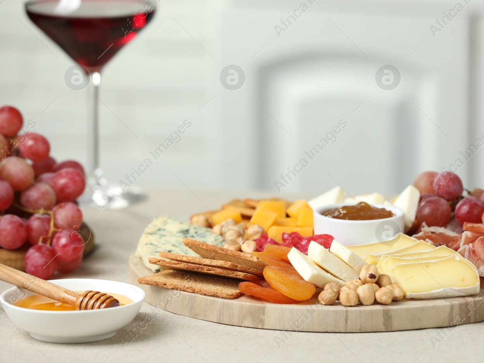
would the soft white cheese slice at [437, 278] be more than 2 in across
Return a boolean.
False
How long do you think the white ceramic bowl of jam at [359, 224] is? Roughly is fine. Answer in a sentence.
End to end, the white ceramic bowl of jam at [359, 224] spans about 3 in.
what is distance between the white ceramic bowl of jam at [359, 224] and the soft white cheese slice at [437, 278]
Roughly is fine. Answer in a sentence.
From the white ceramic bowl of jam at [359, 224] to the soft white cheese slice at [437, 278] it is 4 in.
